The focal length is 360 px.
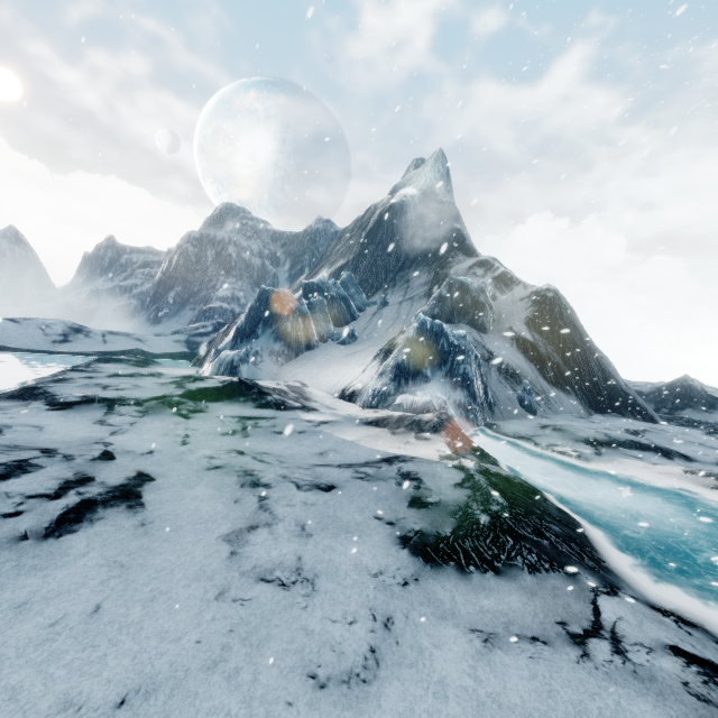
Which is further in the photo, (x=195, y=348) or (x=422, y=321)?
(x=195, y=348)

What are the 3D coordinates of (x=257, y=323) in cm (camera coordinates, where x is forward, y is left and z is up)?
(2955, 836, 291)

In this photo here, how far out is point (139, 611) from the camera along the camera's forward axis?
4.35 metres

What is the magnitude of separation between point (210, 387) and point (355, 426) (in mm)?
6691

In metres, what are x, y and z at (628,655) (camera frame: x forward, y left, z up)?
(4.45, -3.34, -3.67)

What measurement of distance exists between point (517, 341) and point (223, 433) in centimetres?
2384

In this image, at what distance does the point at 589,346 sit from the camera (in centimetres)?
2970

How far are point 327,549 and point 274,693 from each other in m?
2.43

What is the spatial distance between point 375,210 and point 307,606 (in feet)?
172

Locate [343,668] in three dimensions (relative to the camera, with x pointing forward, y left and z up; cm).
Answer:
(392, 17, -337)

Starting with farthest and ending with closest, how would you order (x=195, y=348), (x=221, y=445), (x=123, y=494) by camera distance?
(x=195, y=348) → (x=221, y=445) → (x=123, y=494)

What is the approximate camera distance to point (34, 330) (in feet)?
118

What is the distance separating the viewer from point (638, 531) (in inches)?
367

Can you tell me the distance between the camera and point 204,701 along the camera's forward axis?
3.43 m

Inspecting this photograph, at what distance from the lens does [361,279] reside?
42.6m

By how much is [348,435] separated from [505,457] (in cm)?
685

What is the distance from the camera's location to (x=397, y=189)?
181ft

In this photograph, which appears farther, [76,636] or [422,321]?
[422,321]

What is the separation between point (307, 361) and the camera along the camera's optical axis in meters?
27.2

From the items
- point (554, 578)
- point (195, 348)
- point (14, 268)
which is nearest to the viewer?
point (554, 578)

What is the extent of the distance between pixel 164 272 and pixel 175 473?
237 ft

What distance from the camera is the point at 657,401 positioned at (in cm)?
3588

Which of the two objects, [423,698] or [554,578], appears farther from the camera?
[554,578]
